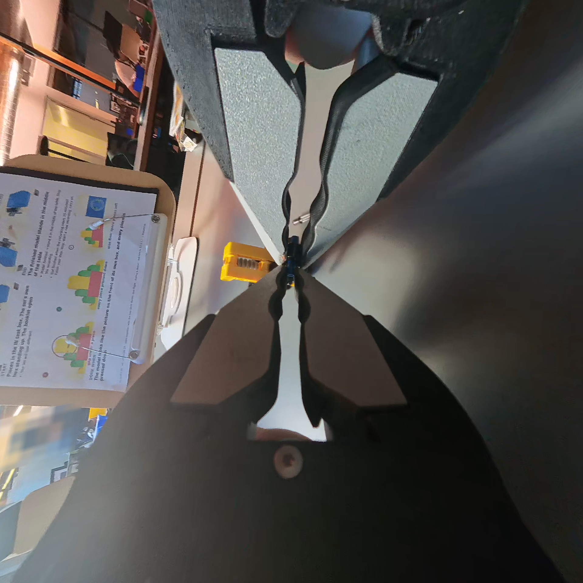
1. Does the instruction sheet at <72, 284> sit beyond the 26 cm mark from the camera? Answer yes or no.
yes
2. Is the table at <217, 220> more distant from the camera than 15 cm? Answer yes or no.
yes
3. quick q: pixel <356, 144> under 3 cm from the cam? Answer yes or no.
no
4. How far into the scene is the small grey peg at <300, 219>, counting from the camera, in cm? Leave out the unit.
20.1
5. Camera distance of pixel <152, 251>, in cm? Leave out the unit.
34.2
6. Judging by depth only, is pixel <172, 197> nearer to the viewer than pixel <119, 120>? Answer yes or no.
yes
